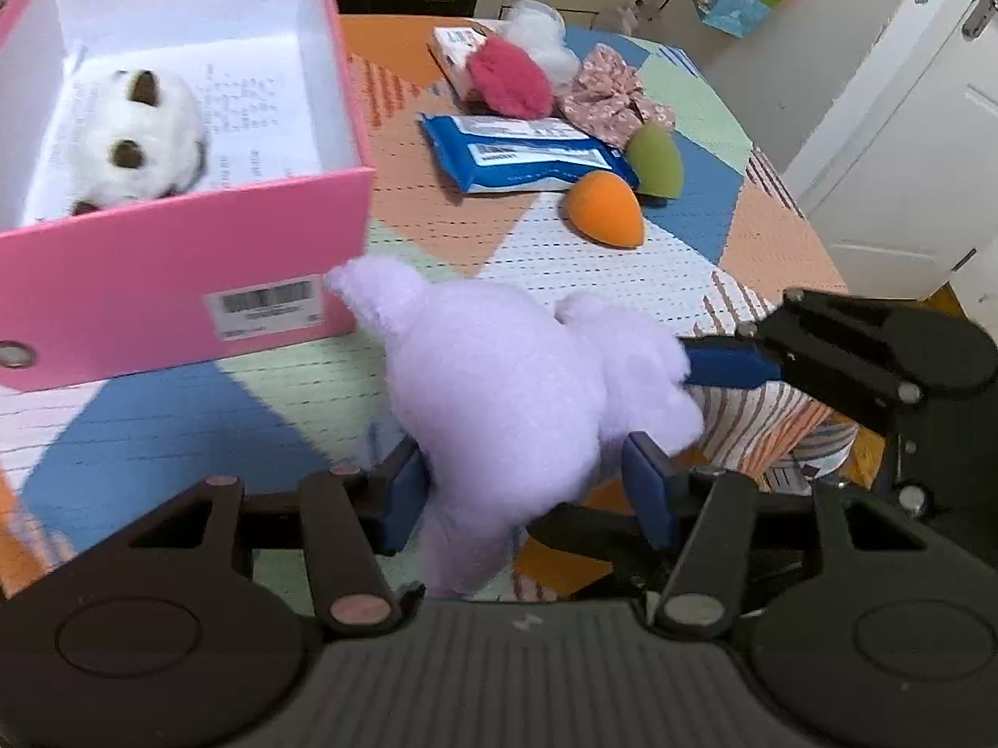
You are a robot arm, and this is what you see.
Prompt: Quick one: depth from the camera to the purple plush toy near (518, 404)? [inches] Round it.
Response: 6 in.

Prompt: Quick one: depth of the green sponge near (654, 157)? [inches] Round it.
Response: 14 in.

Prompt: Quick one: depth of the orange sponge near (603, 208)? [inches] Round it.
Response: 13 in.

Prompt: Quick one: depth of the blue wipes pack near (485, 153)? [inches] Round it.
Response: 13 in.

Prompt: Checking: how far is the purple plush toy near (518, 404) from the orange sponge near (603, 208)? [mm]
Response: 208 mm.

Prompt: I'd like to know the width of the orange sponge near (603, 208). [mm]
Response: 54 mm.

